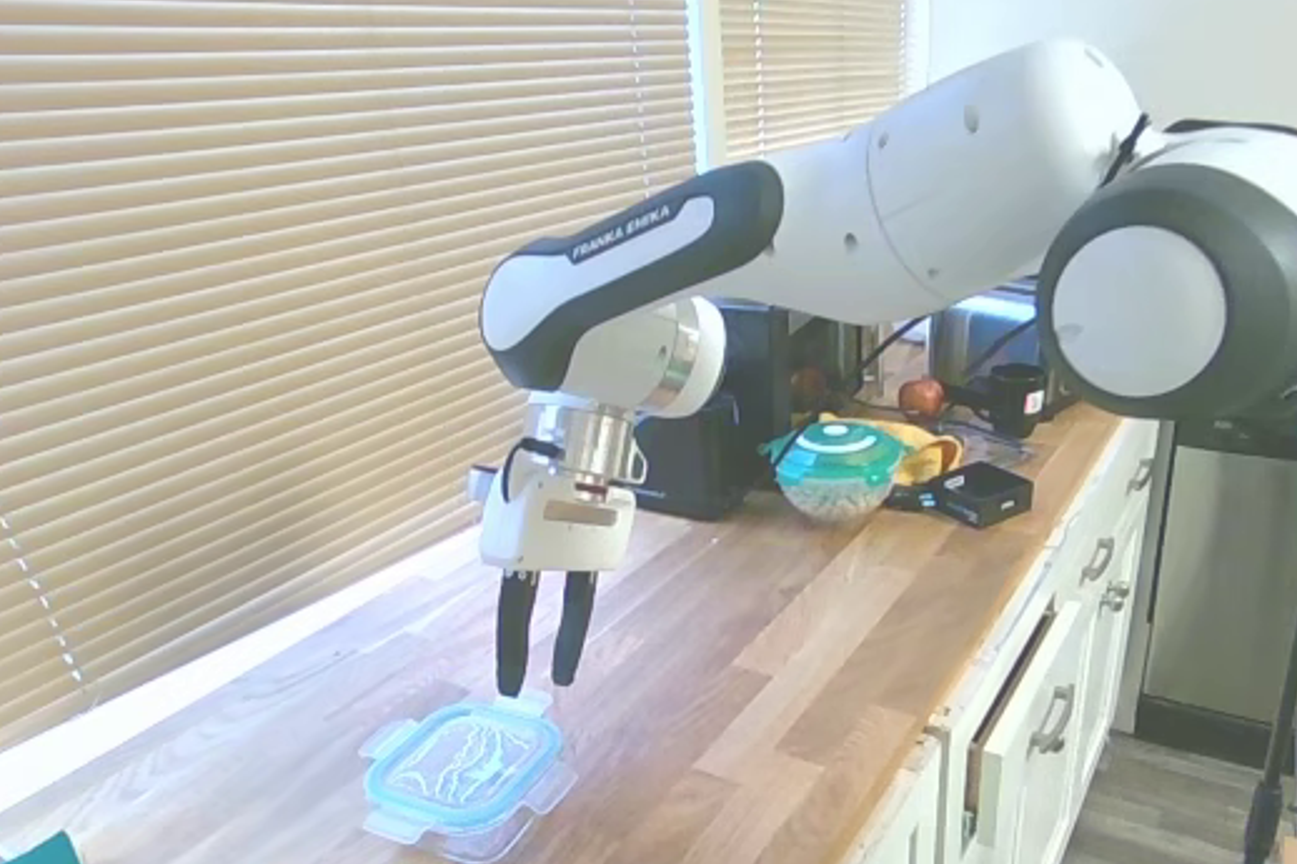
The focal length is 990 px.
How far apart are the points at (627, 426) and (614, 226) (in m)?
0.22
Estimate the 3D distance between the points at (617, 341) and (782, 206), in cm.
17.1
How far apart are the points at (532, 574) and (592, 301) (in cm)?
23.6
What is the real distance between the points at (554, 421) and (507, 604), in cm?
14.5
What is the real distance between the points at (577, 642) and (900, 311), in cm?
42.3
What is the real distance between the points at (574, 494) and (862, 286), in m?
0.32
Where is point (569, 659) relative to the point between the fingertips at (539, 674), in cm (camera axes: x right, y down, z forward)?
1.9, -0.8, 3.6
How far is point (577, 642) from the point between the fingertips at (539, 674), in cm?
4.9
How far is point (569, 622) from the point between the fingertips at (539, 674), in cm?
5.8
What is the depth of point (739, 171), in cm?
54.2
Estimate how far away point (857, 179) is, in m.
0.52
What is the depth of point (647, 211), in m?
0.58
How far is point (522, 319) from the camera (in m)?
0.64
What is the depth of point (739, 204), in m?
0.54
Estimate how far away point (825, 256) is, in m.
0.53
